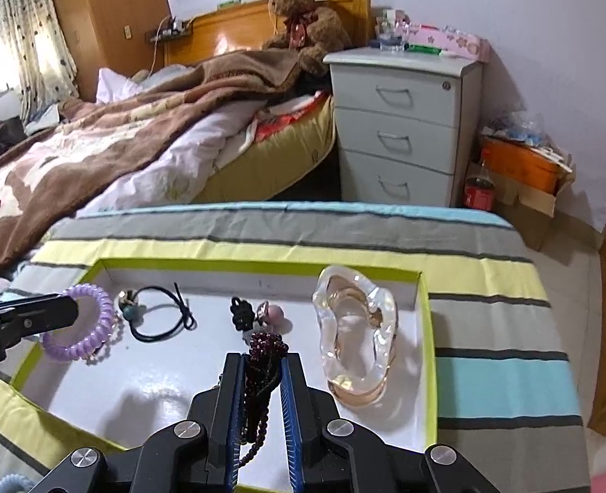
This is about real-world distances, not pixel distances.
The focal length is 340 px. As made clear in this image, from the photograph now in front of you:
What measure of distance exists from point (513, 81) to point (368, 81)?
0.591 meters

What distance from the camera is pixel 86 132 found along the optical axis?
3.661 ft

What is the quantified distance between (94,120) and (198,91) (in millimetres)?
675

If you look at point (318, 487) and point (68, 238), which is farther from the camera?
point (68, 238)

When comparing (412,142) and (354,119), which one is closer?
(412,142)

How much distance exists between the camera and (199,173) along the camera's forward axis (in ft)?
2.264

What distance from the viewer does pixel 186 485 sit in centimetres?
5.5

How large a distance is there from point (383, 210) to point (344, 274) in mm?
143

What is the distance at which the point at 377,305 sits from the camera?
196 mm

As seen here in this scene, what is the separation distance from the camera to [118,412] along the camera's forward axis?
0.585 feet

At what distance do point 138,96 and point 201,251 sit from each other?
129.4 cm

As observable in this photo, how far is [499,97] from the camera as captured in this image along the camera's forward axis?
3.208ft

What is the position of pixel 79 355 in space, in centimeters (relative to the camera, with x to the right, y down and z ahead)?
(-11.6, 5.6, 14.0)

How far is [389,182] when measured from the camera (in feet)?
3.305

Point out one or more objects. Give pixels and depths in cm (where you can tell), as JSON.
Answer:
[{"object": "purple coil hair tie", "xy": [84, 323]}, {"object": "dark bead bracelet", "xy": [261, 367]}, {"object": "small dark clip", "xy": [242, 314], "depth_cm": 22.1}, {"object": "black hair tie", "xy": [163, 317]}, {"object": "striped worktop", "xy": [502, 371], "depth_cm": 18.5}]

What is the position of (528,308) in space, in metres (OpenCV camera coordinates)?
(0.184, 0.043, 0.222)

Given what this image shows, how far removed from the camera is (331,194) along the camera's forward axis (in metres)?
1.252

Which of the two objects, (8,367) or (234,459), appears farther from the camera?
(8,367)
